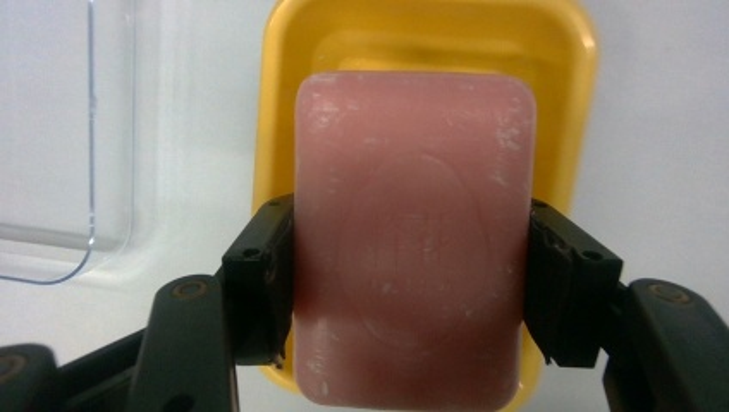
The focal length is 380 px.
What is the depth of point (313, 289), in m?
0.083
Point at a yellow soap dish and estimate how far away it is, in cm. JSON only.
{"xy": [569, 78], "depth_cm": 10.1}
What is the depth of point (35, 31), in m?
0.153
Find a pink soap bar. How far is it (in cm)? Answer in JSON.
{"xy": [413, 249], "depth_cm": 8.1}
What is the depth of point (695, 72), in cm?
12.8
